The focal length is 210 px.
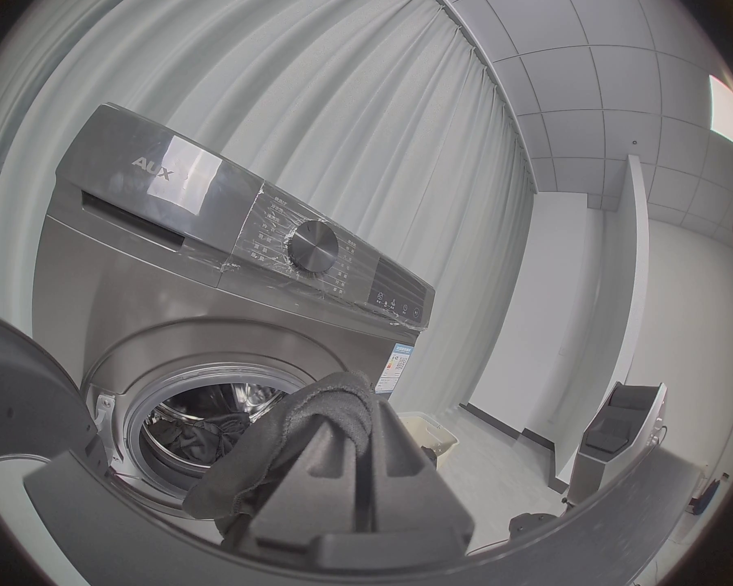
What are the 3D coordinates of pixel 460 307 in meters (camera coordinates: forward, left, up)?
(1.417, -0.655, -0.105)

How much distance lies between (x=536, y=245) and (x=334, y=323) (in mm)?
2842

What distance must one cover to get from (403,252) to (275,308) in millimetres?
821

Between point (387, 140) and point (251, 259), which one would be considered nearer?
point (251, 259)

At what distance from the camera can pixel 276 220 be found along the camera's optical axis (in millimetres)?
210

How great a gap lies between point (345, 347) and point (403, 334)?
5.14 inches

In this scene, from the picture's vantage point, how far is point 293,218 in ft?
0.73

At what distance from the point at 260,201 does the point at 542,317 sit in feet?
8.84

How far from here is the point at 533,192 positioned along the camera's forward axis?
2222mm

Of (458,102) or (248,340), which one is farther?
(458,102)

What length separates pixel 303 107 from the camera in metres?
0.54

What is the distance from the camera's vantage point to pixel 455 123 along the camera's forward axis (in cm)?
99.9

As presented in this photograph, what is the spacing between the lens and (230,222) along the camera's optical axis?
0.582 feet

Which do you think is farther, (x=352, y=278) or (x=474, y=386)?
(x=474, y=386)

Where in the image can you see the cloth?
[318, 405]

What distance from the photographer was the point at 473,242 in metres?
1.33

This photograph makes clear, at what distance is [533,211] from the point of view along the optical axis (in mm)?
2202

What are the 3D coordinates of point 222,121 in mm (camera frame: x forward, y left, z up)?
(420, 413, 493)
